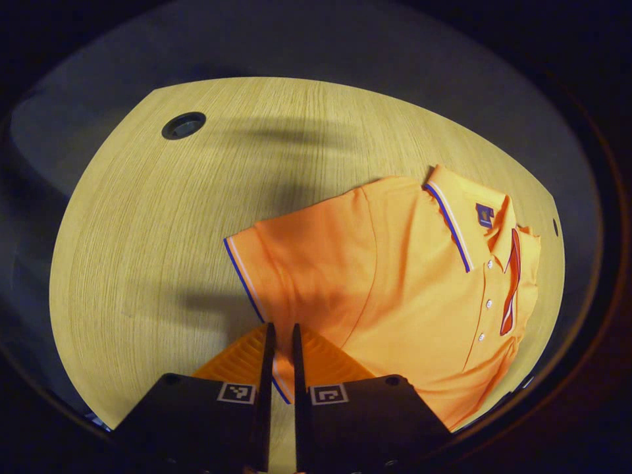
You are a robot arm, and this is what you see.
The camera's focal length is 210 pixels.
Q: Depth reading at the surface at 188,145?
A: 176 millimetres
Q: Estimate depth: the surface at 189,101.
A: 198 millimetres
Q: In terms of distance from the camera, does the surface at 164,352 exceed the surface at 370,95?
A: no
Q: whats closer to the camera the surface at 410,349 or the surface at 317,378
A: the surface at 317,378
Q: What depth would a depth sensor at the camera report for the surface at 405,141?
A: 222 millimetres
